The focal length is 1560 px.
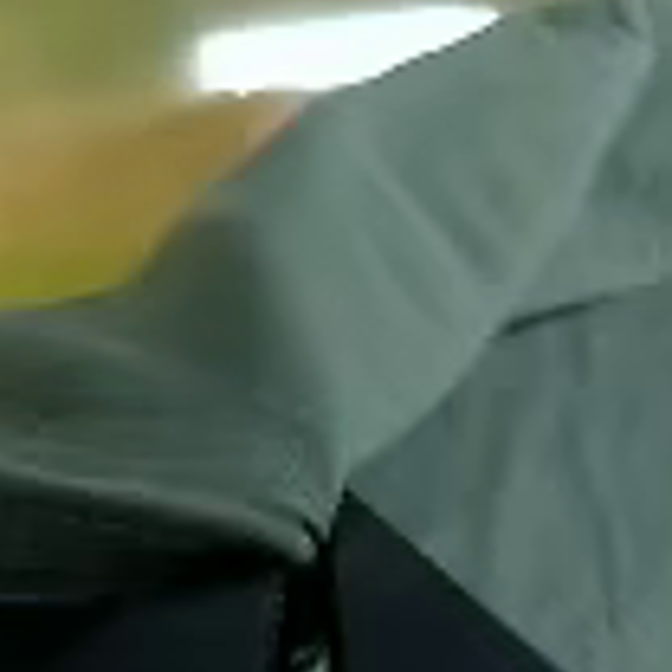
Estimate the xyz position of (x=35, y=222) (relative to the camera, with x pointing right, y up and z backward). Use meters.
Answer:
(-0.064, 0.024, -0.332)

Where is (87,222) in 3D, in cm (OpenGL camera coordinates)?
(-5.5, 2.5, -34.3)

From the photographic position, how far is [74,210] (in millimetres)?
341

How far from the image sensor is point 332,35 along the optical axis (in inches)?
16.43

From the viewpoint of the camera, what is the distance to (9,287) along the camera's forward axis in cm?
32.5

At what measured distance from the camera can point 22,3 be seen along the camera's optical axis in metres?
0.336

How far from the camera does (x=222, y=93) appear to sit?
38.2 cm

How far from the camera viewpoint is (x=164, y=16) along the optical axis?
36.9cm

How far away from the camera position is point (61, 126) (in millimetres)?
341

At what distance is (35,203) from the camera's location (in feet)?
1.090

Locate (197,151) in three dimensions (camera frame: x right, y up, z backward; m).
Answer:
(-0.033, 0.044, -0.373)

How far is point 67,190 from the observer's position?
34.0 centimetres
